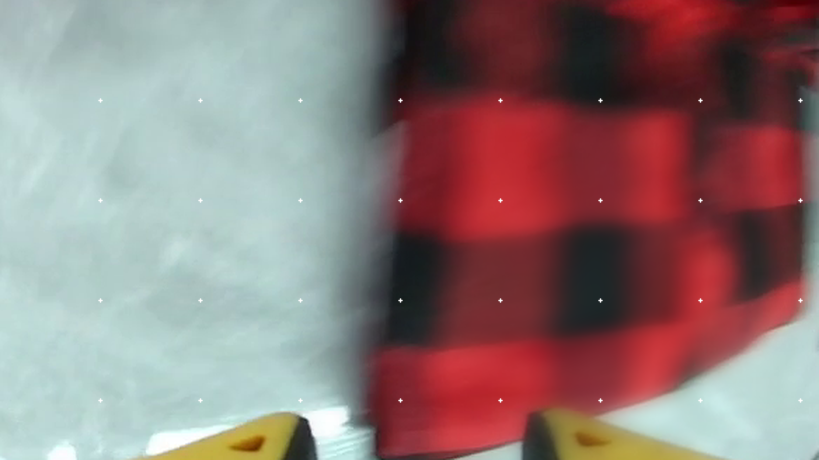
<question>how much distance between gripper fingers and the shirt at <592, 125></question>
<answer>The shirt at <592, 125> is located 12.8 centimeters from the end effector's fingertips.</answer>
